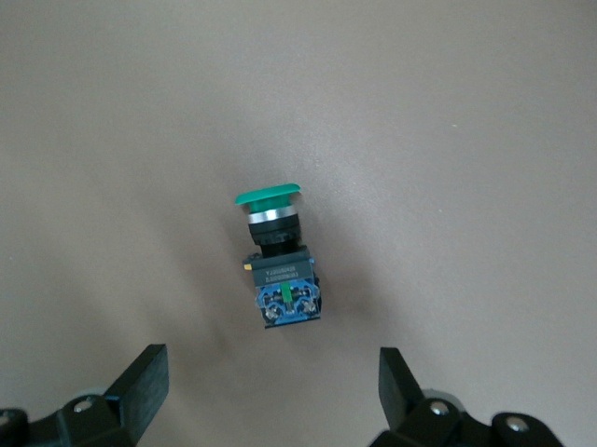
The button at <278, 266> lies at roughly 19.7 cm from the camera.
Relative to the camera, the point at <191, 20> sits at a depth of 22.0 cm.
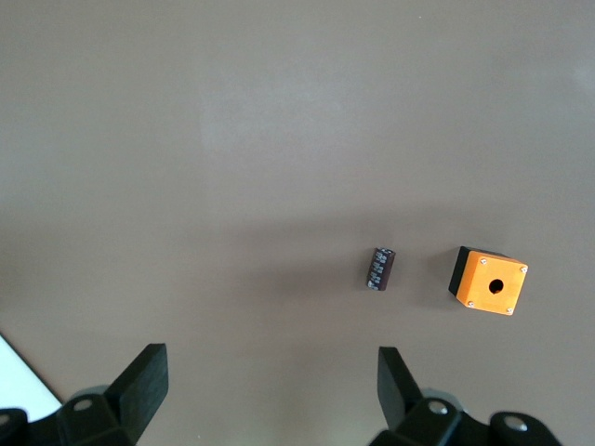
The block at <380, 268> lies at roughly 54.7 cm from the camera.
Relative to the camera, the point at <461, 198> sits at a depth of 55.2 cm.
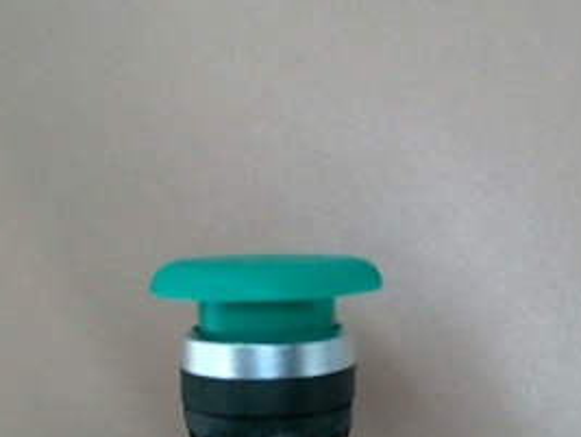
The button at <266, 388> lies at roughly 12.7 cm from the camera.
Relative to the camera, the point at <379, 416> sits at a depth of 27.6 cm.
